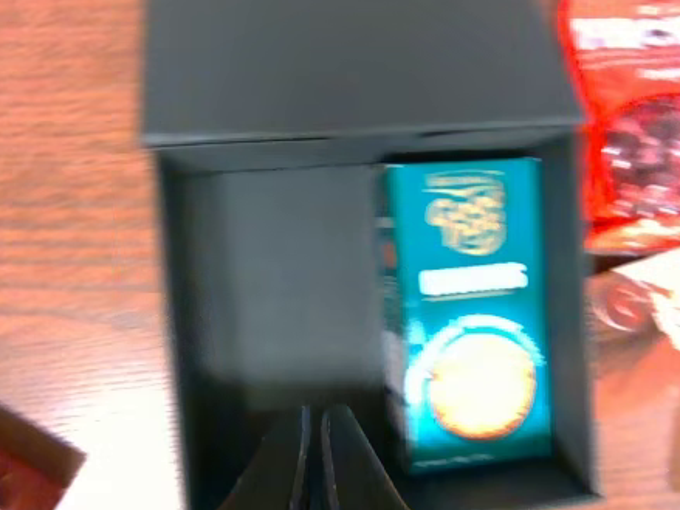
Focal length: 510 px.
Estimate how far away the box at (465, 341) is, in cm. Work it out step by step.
Real size ≈ 16.0 cm
Edges: (456, 163), (472, 465)
Size in pixels = sqrt((472 - 456)^2 + (465 - 163)^2) = 302 px
Depth = focal length * real size / size in pixels = 510 * 16.0 / 302 = 27.0 cm
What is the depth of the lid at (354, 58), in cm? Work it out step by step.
Real size ≈ 19.6 cm
Edges: (146, 58), (563, 58)
Size in pixels = 563 - 146 = 417 px
Depth = focal length * real size / size in pixels = 510 * 19.6 / 417 = 24.0 cm
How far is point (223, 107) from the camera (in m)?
0.21
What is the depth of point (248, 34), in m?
0.23
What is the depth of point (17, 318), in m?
0.28
